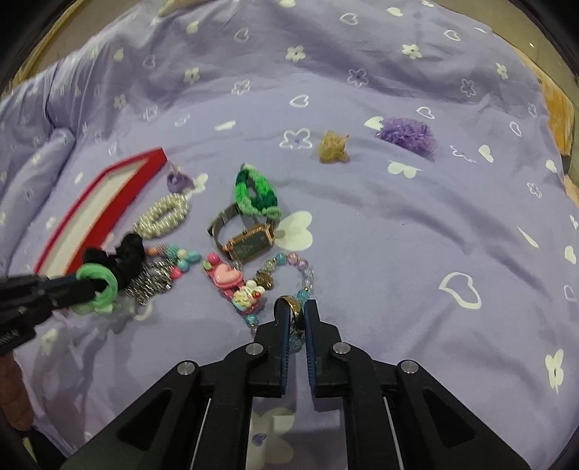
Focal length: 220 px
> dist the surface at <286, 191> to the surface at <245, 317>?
128 millimetres
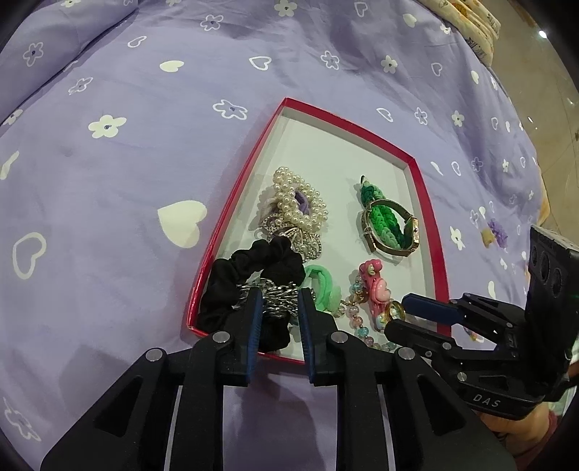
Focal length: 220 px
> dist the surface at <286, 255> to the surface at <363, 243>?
91 millimetres
